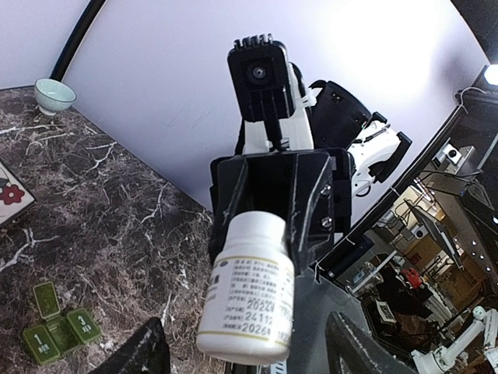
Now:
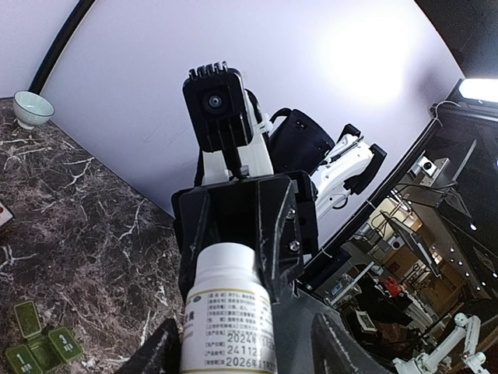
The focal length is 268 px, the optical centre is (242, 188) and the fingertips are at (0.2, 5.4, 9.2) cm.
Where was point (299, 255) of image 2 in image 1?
[330, 233]
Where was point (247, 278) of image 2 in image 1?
[274, 248]
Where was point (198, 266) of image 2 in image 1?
[229, 231]
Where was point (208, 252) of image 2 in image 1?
[240, 218]
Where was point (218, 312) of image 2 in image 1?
[242, 279]
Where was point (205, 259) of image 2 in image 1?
[237, 225]
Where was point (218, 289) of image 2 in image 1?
[245, 256]
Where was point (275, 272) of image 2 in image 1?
[303, 245]
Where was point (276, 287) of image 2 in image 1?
[302, 260]
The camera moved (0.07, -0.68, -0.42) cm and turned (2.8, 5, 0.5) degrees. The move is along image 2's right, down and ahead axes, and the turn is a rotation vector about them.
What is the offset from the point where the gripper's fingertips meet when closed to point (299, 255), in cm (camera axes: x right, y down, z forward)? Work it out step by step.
In image 1: (330, 233)
Lens distortion: small
Without the rotation = (330, 233) rotated by (-2.8, -5, -0.5) degrees = (306, 245)
Disparity in y = 245 - 255 = -10 px
Pixels from centre = 245 - 188 = 57 px
Depth = (focal length * move down - pixels from centre * move ahead) / disparity = (268 * (-0.68) - 57 * (-0.42)) / (-10) = (-182.24 - (-23.94)) / (-10) = -158.3 / (-10) = 15.8 cm
Right of the camera ~ 3.5 cm
Down from the camera ~ 4.1 cm
Offset = (right, down, depth) - fingertips = (3.5, 4.1, 15.8) - (0.2, 5.4, 9.2) = (3.3, -1.3, 6.6) cm
Between the fingers? no
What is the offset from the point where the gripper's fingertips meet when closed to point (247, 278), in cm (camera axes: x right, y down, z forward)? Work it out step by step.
In image 1: (274, 248)
Lens distortion: too large to triangulate
Depth by eye ~ 9.6 cm
Right of the camera ~ 0.2 cm
Down from the camera ~ 3.4 cm
Offset = (right, down, depth) - fingertips = (0.2, 3.4, 9.6) - (0.2, 5.4, 9.2) = (0.0, -2.0, 0.4) cm
Between the fingers? maybe
